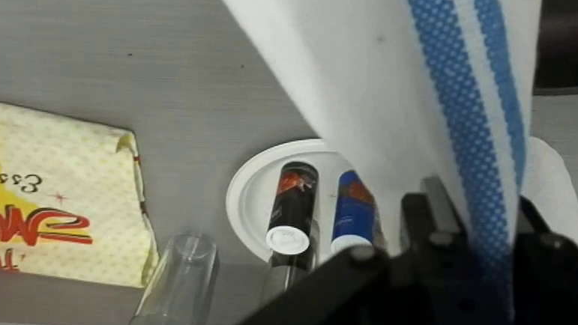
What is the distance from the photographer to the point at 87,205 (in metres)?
0.660

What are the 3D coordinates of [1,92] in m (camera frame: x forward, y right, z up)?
(0.570, -0.274, 0.068)

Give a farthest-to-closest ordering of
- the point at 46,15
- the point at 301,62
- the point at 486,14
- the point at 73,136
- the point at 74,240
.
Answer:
the point at 74,240
the point at 73,136
the point at 46,15
the point at 301,62
the point at 486,14

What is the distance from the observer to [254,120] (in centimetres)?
54.2

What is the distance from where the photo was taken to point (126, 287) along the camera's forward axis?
2.387 ft

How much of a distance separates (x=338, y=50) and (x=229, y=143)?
15.93 inches

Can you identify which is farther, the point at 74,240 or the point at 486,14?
the point at 74,240

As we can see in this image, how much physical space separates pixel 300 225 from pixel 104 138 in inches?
8.69

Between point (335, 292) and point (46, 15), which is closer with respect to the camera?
point (335, 292)

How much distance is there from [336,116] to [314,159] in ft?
1.211

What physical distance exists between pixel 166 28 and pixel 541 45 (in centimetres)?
31.1

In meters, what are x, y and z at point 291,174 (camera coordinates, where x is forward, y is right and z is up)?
(0.546, 0.003, -0.012)

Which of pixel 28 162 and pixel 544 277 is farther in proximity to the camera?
pixel 28 162

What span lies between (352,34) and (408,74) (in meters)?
0.023

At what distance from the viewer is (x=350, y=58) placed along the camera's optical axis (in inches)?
6.69

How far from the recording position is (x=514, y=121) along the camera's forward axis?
0.456 ft

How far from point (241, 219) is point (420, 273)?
509 mm

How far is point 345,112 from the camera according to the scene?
0.584 feet

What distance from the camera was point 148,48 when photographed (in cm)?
50.7

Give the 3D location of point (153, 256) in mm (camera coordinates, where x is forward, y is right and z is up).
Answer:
(705, -164, -115)

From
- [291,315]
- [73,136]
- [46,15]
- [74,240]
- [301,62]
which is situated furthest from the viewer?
[74,240]

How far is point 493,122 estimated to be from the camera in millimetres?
137

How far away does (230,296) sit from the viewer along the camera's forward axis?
0.707 meters
